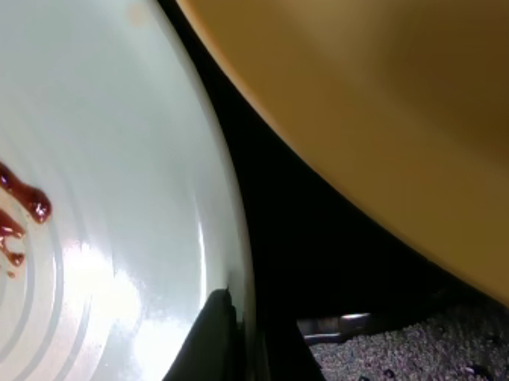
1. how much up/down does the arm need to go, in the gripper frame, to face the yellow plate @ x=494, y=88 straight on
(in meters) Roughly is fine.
0.05 up
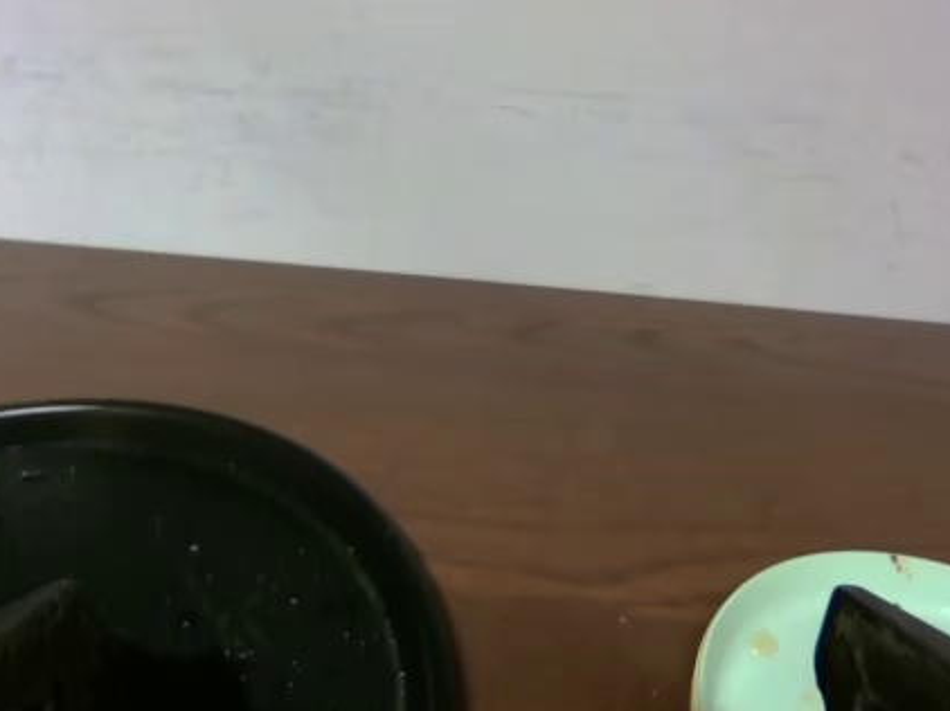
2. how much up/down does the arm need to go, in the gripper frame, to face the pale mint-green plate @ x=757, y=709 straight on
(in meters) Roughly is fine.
0.15 down
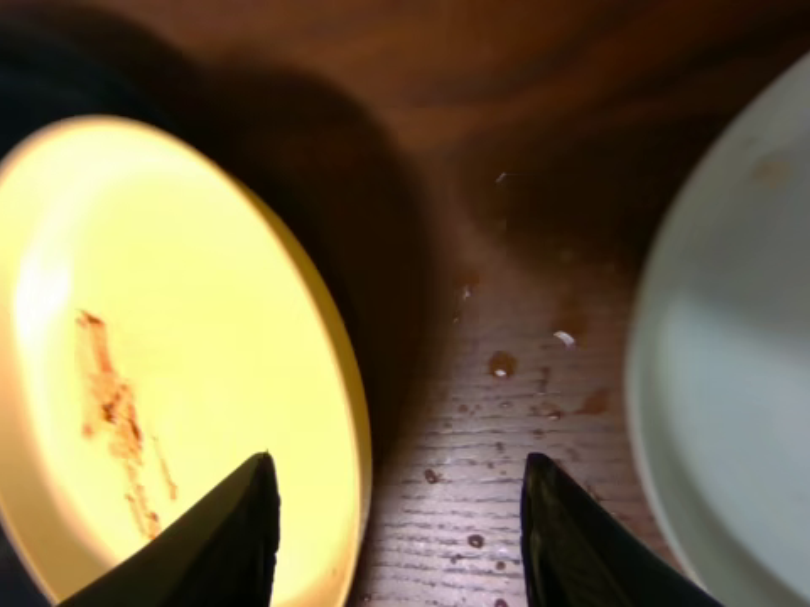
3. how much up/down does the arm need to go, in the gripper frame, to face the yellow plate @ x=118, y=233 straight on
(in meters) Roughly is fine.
0.01 up
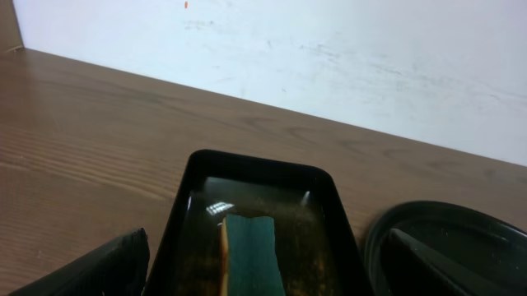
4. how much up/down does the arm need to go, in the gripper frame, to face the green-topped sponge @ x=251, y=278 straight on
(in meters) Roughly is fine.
0.12 down
